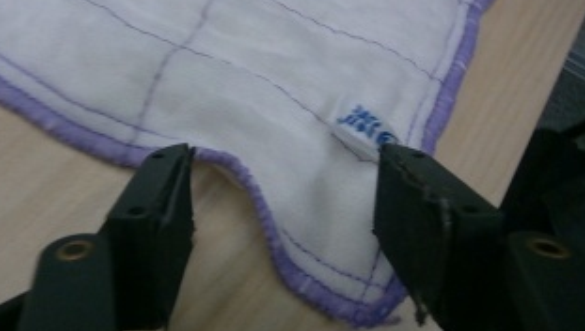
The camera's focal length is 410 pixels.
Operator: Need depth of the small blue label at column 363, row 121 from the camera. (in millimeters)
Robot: That's 131 mm.
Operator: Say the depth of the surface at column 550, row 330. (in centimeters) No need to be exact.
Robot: 5 cm from the camera.
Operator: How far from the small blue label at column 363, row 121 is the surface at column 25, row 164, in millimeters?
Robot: I'd say 100 mm.
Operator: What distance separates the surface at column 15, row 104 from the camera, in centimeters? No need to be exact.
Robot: 11 cm from the camera.
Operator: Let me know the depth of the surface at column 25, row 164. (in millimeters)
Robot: Approximately 106 mm.
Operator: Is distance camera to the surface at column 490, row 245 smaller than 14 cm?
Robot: Yes
